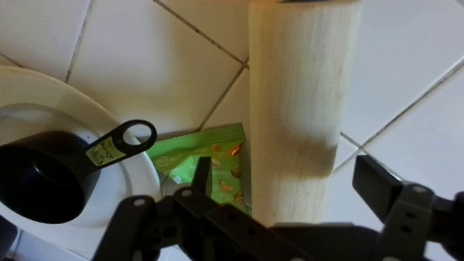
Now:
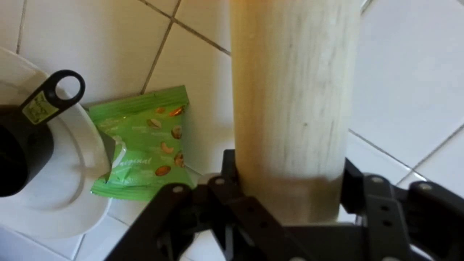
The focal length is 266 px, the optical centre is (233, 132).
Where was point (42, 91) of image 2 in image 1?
[110, 137]
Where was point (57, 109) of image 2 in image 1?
[124, 154]
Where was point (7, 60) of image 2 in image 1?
[63, 94]
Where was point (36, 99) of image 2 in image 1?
[102, 143]
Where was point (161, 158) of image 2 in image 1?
[220, 195]
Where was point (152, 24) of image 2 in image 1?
[220, 67]
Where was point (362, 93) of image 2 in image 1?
[424, 147]
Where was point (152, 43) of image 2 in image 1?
[217, 84]
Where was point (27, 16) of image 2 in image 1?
[81, 45]
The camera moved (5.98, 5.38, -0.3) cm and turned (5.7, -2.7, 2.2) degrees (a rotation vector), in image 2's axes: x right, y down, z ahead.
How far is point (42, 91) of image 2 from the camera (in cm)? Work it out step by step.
Same point in image 1: (110, 137)
Lens distortion: small
Without the rotation = (110, 137) rotated by (-5.7, 2.7, -2.2) degrees = (125, 168)
Shift in x = 125 - 42 = 83 px
Pixels from centre = 125 - 233 = -108 px
Depth = (focal length * move right - pixels from centre * move ahead) / shift = (266 * 5.98 - (-108) * (-0.3)) / 83 = (1590.68 - 32.4) / 83 = 1558.28 / 83 = 18.8 cm
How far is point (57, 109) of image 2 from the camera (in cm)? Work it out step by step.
Same point in image 1: (124, 154)
Lens distortion: small
Without the rotation = (124, 154) rotated by (-5.7, 2.7, -2.2) degrees = (138, 184)
Shift in x = 138 - 57 = 81 px
Pixels from centre = 138 - 233 = -95 px
Depth = (focal length * move right - pixels from centre * move ahead) / shift = (266 * 5.98 - (-95) * (-0.3)) / 81 = (1590.68 - 28.5) / 81 = 1562.18 / 81 = 19.3 cm
